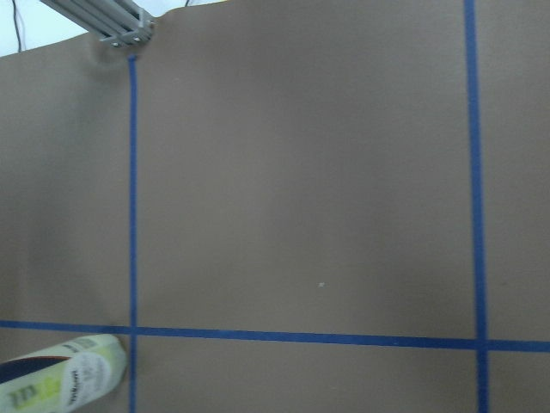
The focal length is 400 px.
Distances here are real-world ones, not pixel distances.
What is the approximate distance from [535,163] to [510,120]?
4.7cm

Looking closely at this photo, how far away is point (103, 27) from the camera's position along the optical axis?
0.482 metres

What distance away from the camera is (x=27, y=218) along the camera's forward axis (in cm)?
56.4

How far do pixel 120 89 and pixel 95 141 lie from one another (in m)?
0.077

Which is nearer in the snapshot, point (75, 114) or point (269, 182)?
point (269, 182)

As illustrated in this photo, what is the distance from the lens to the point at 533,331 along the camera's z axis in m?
0.365

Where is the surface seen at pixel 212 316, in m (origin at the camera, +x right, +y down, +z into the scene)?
(-0.073, 0.131, 0.466)

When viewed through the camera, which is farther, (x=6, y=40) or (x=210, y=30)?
(x=6, y=40)

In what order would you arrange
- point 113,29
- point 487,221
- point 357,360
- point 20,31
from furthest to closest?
point 20,31 → point 113,29 → point 357,360 → point 487,221

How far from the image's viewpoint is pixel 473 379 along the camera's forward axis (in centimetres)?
37.8

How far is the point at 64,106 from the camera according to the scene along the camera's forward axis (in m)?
0.554

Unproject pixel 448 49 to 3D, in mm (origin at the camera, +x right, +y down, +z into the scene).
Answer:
(176, -158, 402)

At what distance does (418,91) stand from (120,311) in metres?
0.438

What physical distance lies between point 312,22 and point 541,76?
23.9 centimetres

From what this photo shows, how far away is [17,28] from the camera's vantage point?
740 millimetres

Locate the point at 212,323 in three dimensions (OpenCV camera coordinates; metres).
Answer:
(-0.073, 0.140, 0.465)

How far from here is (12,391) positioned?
1.150 ft

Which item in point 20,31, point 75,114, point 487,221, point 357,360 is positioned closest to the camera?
point 487,221

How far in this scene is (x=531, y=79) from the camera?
0.377 metres

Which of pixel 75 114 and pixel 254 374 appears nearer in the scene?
pixel 254 374

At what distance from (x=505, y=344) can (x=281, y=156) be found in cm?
29.2

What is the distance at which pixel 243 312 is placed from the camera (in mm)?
455

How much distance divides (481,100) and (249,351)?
36.0 cm
